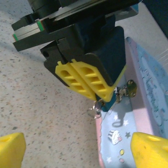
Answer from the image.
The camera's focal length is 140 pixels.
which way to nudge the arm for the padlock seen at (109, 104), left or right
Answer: right
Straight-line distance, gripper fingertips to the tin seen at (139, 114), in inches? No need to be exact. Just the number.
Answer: 3
